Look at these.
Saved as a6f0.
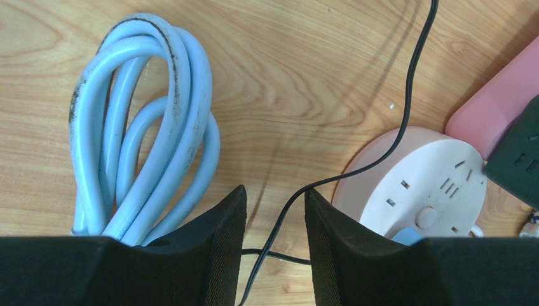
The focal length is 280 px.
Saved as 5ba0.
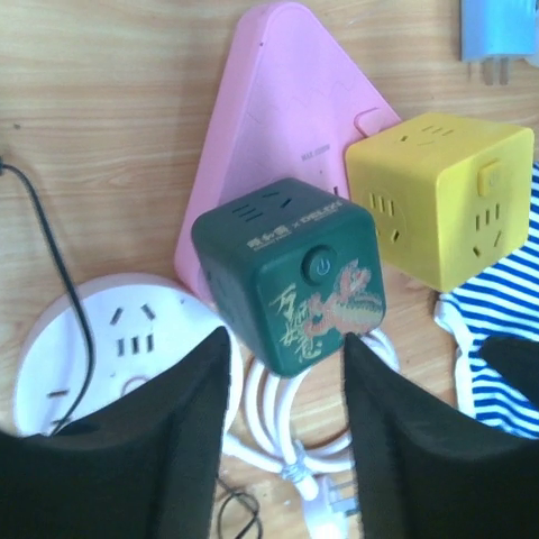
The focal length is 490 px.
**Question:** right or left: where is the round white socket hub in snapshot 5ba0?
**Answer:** left

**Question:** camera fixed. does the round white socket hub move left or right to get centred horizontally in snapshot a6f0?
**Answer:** left

